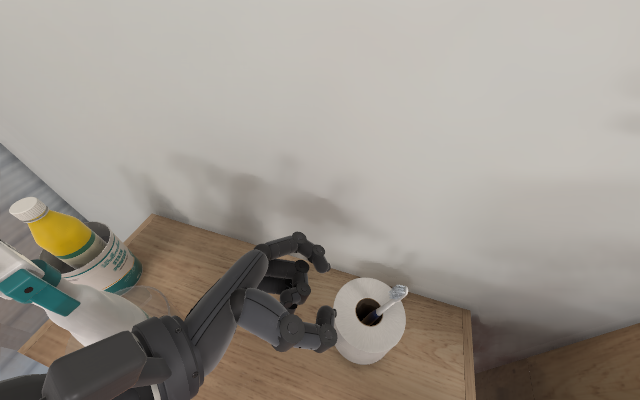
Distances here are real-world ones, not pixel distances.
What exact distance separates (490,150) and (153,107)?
43.1cm

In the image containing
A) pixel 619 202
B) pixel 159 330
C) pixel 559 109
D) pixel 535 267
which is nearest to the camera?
pixel 159 330

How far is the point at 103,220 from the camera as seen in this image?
2.666 ft

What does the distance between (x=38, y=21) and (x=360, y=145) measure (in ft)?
1.408

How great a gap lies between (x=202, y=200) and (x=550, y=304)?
634 mm

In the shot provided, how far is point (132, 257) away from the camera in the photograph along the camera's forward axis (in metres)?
0.505

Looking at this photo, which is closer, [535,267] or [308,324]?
[308,324]

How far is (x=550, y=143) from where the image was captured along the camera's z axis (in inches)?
9.14

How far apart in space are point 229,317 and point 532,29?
0.304m

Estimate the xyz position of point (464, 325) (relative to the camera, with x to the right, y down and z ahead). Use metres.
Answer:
(0.268, 0.233, 0.471)

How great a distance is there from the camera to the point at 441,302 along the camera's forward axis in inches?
19.63

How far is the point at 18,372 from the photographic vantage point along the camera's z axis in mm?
777

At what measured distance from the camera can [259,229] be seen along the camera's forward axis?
0.526 metres

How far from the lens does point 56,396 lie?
85 millimetres

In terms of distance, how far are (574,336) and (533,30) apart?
53.4 centimetres

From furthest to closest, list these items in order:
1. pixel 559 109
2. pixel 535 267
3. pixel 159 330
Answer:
1. pixel 535 267
2. pixel 559 109
3. pixel 159 330

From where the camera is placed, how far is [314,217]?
0.433 m

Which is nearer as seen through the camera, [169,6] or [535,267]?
[169,6]

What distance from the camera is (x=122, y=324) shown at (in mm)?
281

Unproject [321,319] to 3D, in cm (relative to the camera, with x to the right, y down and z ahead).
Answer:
(0.1, 10.8, 22.9)

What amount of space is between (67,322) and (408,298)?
0.499 m

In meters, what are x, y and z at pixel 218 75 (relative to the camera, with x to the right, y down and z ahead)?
(-0.116, -0.143, 0.291)
